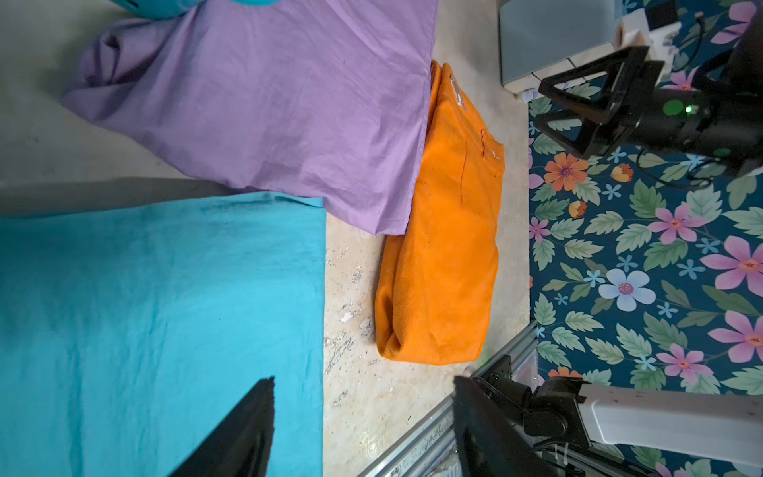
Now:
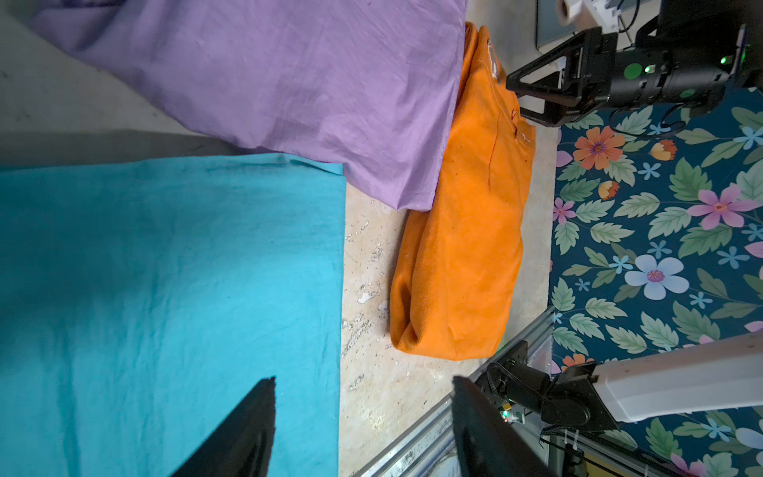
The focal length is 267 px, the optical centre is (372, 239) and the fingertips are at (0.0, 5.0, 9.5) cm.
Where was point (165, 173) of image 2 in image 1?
[166, 214]
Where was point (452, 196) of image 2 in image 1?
[427, 214]
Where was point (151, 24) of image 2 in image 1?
[159, 96]
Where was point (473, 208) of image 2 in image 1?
[448, 223]
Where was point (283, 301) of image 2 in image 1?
[268, 321]
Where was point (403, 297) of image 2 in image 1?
[386, 308]
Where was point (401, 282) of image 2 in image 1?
[383, 295]
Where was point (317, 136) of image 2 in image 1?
[299, 175]
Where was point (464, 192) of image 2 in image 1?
[438, 209]
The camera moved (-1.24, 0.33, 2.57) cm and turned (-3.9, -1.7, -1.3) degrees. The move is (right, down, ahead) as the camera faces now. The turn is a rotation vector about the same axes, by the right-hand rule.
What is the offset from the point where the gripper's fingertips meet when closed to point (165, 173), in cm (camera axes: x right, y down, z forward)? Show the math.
Match in image 1: (166, 214)
Lens distortion: small, but non-square pixels can throw off triangulation
Depth by eye ≈ 12.9 cm
Right of the camera ≈ -10.0 cm
Down from the camera ≈ -3.0 cm
Offset = (right, down, depth) - fingertips = (-10.0, -3.0, 12.9) - (0.0, 5.0, 9.5) = (-10.0, -8.0, 3.4) cm
Between the fingers? no
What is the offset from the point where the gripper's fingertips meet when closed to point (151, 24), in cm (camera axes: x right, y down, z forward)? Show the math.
Match in image 1: (159, 96)
Lens distortion: small
Without the rotation = (159, 96) rotated by (3.9, 1.7, 1.3) degrees = (167, 71)
Parallax in y = 71 - 24 = 47 px
Pixels from centre = 71 - 239 = -168 px
Depth = (focal length · move down - pixels from centre · move ahead) / parallax = (267 · 0.33 - (-168) · 2.57) / 47 = (88.11 - (-431.76)) / 47 = 519.87 / 47 = 11.1 cm
Right of the camera ≈ -9.2 cm
Down from the camera ≈ -8.4 cm
Offset = (right, down, depth) - fingertips = (-9.2, -8.4, 11.1) - (0.0, 5.0, 9.5) = (-9.2, -13.4, 1.6) cm
Between the fingers? no
